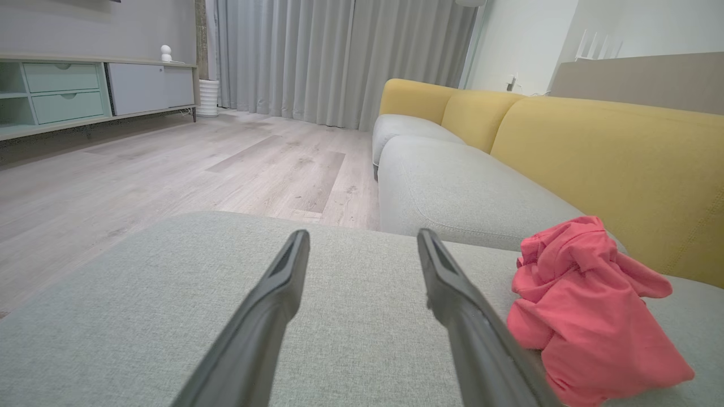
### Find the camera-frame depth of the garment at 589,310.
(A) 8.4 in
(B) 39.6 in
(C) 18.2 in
(A) 8.4 in

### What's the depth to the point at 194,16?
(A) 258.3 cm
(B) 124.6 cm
(A) 258.3 cm

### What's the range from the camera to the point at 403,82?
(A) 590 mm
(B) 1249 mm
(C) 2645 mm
(C) 2645 mm

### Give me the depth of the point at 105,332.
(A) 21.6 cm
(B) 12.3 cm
(A) 21.6 cm

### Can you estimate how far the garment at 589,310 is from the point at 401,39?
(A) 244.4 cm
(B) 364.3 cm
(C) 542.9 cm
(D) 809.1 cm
(B) 364.3 cm

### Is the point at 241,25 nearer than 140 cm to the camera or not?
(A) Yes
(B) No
(B) No

